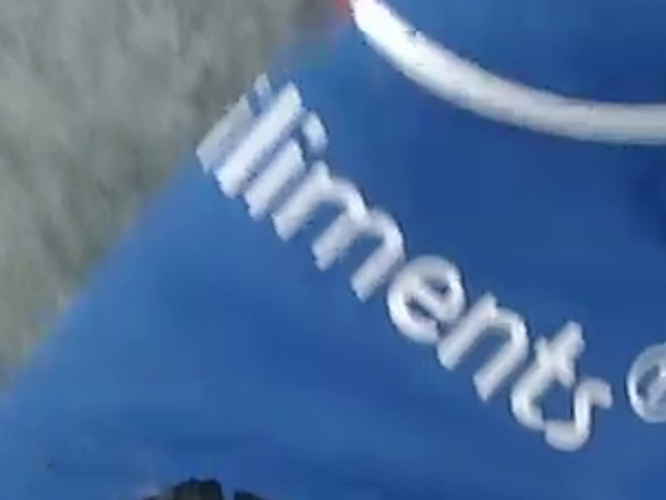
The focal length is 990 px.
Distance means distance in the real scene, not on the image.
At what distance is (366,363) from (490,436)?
0.087 ft

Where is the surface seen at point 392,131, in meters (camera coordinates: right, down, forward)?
(0.010, -0.019, 0.164)

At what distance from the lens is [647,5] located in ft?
0.502

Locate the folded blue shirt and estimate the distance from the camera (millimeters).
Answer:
[496, 394], 177 millimeters

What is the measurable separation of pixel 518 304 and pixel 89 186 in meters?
0.106

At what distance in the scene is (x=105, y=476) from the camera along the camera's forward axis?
0.571ft

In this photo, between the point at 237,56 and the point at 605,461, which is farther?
the point at 237,56

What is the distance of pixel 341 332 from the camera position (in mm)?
173

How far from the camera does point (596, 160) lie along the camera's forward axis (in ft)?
0.535

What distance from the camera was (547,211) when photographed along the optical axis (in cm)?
16.8

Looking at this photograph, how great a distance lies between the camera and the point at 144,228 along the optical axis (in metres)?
0.169

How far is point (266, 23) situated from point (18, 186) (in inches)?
2.62

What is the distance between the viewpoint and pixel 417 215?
169mm

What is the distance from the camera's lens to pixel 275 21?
0.225 meters

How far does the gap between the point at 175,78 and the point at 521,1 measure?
0.094m

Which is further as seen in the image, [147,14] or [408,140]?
[147,14]

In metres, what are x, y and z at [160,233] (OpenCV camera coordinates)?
(-0.029, -0.003, 0.168)

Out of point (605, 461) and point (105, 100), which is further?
point (105, 100)
